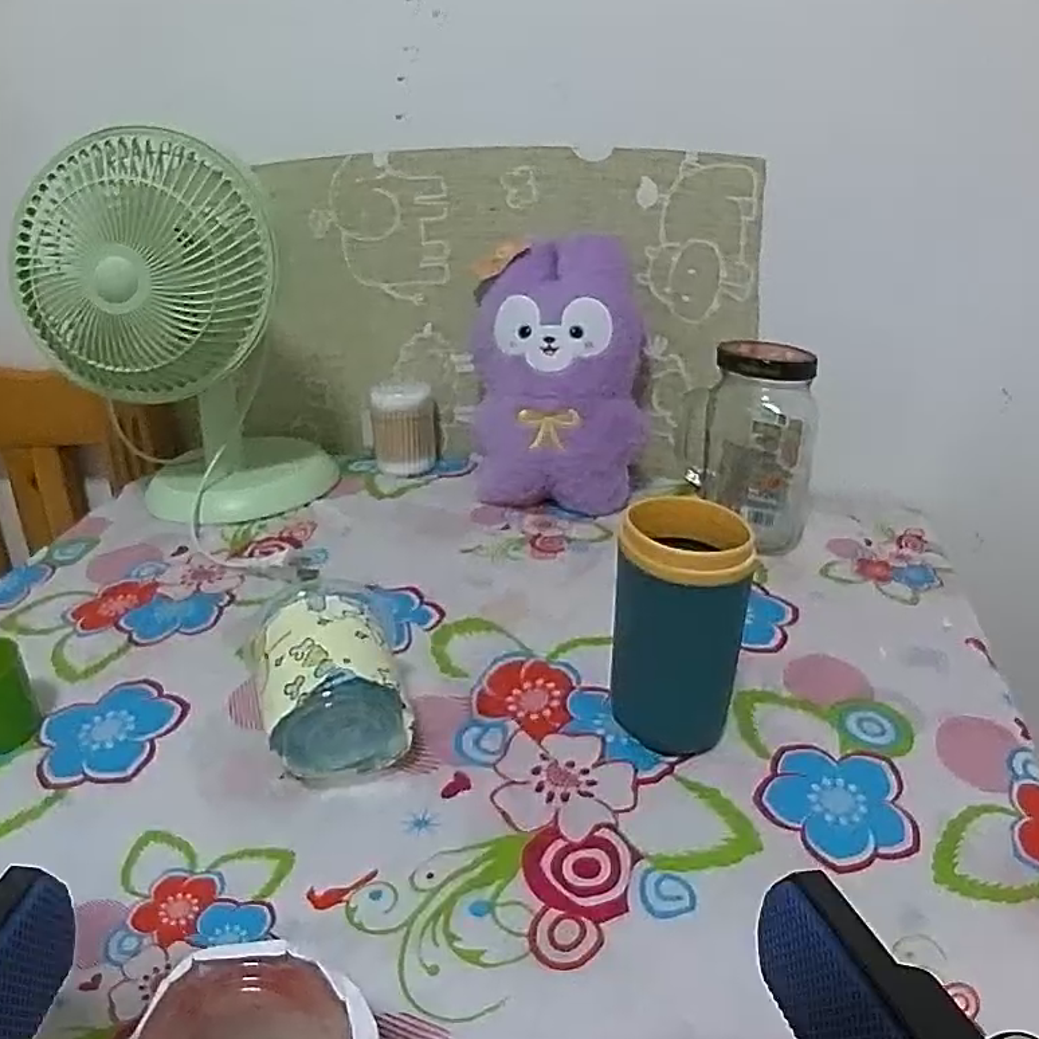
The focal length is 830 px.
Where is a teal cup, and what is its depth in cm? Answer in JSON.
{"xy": [685, 557], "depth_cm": 32.5}
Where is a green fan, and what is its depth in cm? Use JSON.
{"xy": [140, 254], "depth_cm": 50.7}
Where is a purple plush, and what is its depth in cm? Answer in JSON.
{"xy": [557, 333], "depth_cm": 58.8}
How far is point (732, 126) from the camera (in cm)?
52.6
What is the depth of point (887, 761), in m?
0.359
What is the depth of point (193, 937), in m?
0.302
